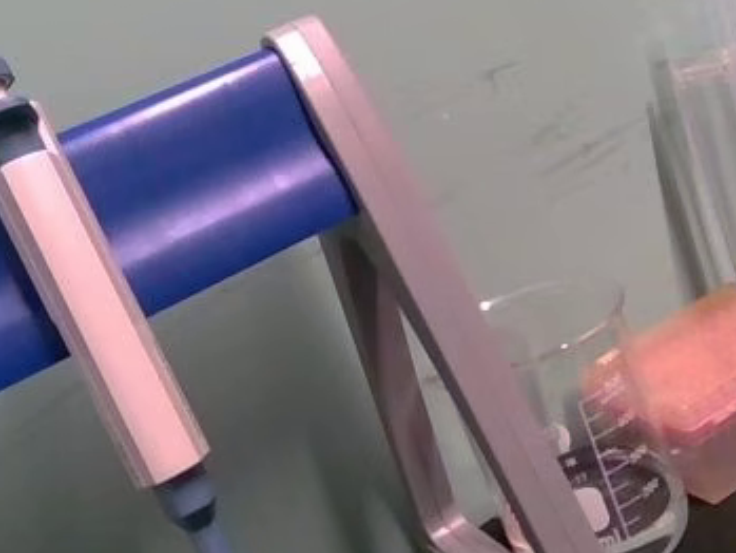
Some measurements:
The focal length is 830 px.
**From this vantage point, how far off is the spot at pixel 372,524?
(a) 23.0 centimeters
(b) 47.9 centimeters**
(b)

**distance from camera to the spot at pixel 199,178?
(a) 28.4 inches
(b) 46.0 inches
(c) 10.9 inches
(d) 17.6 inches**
(c)

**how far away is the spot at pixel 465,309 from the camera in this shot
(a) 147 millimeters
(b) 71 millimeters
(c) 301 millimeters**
(c)

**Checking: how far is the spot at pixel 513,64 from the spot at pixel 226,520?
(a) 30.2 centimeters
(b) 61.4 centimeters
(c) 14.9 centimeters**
(a)

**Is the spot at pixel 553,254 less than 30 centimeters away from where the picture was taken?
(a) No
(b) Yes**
(a)

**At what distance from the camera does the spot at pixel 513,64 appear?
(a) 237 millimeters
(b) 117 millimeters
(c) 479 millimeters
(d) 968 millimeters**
(c)

